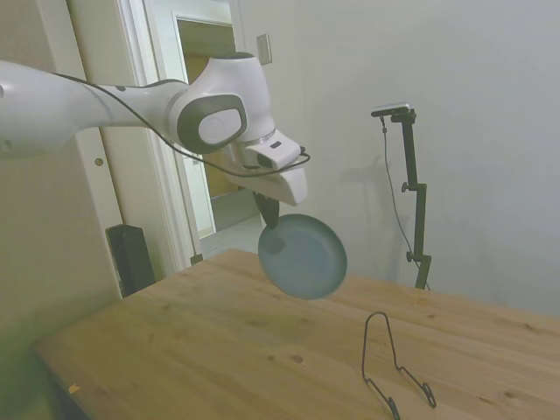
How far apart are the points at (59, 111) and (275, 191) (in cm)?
34.6
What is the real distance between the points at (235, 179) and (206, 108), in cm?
23.1
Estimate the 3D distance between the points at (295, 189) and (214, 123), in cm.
17.5
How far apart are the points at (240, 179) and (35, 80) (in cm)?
37.4
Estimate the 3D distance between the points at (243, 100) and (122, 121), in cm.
19.3
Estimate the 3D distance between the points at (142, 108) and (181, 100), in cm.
9.9
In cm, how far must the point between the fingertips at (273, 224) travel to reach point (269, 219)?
2.7
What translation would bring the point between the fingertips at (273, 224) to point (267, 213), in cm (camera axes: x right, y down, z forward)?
-1.2, -2.4, -3.0
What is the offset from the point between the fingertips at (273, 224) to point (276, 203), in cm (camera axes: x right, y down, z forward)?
0.8, -4.4, -4.3
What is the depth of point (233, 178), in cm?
70.5
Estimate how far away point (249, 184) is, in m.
0.672
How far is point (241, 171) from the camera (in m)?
0.668
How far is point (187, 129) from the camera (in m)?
0.488
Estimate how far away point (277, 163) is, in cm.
55.7
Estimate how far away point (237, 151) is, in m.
0.591
